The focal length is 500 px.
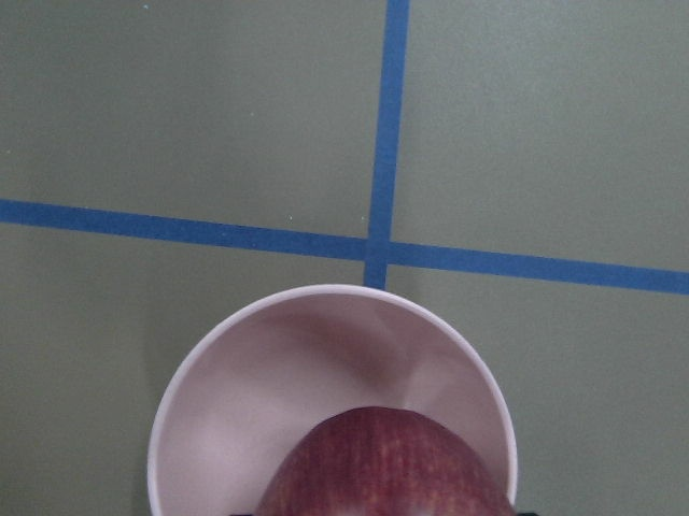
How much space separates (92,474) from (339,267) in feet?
0.460

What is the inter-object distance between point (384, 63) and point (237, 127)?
0.071 meters

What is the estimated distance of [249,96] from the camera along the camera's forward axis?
0.722 ft

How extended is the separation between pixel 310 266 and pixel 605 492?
167mm

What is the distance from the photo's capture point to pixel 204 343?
16.7 centimetres

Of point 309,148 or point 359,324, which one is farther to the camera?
point 309,148

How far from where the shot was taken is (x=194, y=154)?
219mm

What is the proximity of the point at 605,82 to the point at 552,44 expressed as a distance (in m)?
0.029

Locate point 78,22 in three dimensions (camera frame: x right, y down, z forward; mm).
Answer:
(-117, -104, 218)

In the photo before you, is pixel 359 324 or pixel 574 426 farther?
pixel 574 426

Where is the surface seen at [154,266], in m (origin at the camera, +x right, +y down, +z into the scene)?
(-0.083, 0.003, 0.218)

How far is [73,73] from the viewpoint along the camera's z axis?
218 millimetres

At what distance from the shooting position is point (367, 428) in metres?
0.149

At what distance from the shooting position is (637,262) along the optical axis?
22.5 centimetres

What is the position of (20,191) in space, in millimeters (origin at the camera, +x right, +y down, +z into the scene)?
(-141, -30, 217)

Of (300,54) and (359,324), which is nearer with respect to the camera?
(359,324)

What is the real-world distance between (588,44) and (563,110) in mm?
32

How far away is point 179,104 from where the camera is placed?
0.219 meters

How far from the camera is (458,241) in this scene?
22.3 centimetres

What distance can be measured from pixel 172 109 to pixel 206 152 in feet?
0.078

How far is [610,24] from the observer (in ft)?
0.738
